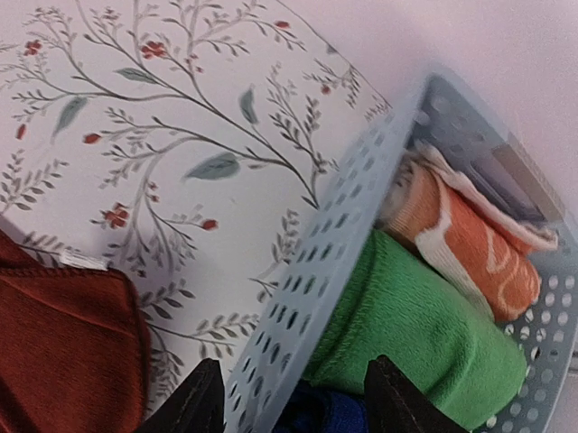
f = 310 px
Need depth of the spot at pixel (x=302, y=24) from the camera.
20.0 centimeters
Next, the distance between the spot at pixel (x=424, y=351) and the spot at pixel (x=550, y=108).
15.6 centimeters
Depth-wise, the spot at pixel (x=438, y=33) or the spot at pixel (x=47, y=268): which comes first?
the spot at pixel (x=47, y=268)
